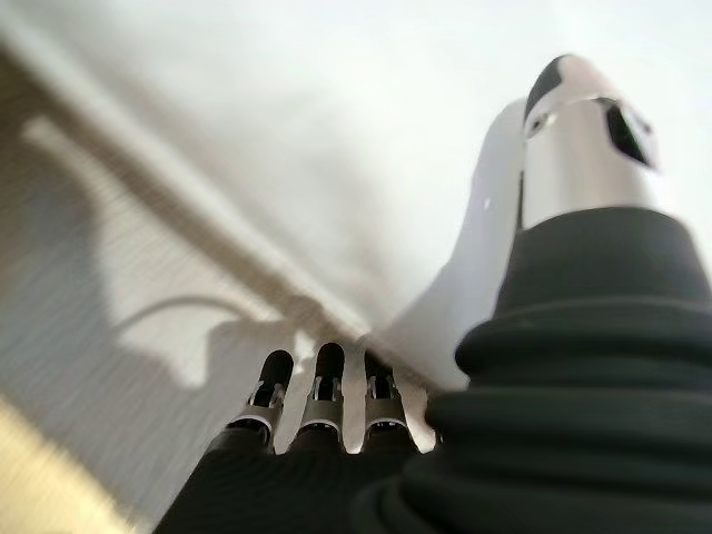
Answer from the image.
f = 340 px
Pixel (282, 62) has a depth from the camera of 0.119 metres.
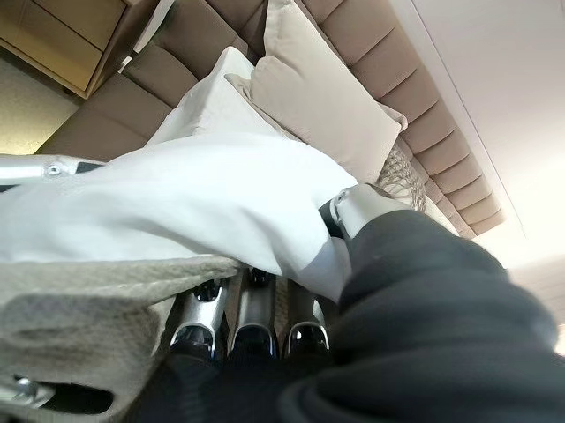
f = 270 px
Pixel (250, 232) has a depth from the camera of 0.087 metres.
